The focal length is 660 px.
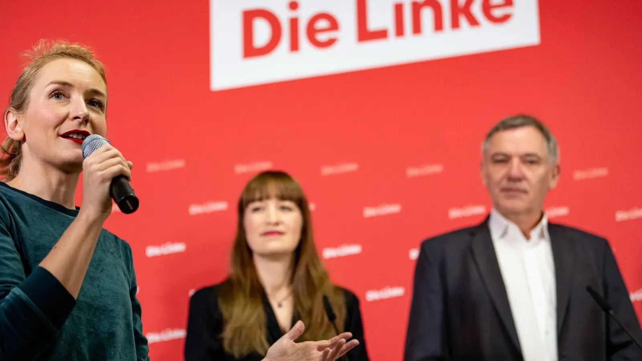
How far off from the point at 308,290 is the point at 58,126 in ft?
4.91

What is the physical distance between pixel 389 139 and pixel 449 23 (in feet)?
2.16

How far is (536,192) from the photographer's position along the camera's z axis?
9.32 ft

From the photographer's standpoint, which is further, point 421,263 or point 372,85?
point 372,85

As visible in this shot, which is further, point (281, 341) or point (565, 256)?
point (565, 256)

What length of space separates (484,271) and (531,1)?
4.65ft

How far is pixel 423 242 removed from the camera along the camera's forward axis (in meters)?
2.82

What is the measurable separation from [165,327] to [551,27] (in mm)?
2365

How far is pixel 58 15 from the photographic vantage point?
3.66 metres

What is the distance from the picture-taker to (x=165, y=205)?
3334 mm

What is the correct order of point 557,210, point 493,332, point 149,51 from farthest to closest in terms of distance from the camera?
point 149,51 → point 557,210 → point 493,332

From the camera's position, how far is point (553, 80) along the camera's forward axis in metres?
3.16

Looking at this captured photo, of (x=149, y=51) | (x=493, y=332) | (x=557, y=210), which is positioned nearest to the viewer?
(x=493, y=332)

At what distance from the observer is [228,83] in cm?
345

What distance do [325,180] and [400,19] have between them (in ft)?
2.95

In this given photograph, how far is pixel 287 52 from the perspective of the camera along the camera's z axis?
135 inches

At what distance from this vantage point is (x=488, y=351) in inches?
100

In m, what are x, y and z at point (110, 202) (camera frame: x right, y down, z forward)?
(-0.45, 0.05, 1.41)

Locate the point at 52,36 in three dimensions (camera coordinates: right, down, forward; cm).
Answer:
(-147, -79, 363)

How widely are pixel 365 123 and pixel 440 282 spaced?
940 mm

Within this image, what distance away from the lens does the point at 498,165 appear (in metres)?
2.91

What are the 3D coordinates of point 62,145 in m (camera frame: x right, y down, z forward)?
(-0.65, -0.09, 1.67)
